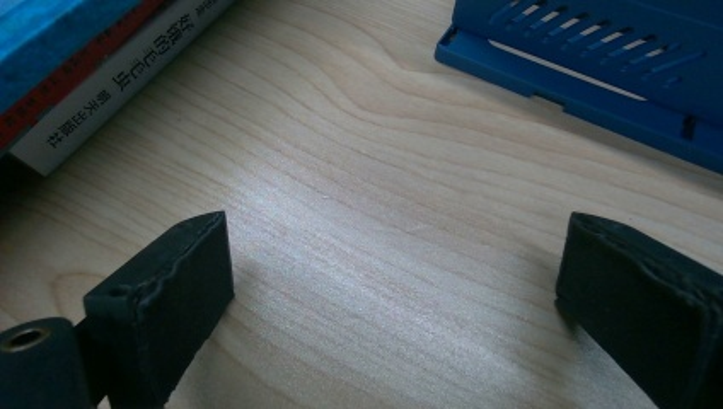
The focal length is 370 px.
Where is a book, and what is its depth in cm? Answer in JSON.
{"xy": [75, 116], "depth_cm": 11.5}
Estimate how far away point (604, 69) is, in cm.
12.1
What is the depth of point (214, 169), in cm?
11.8
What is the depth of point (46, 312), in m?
0.10
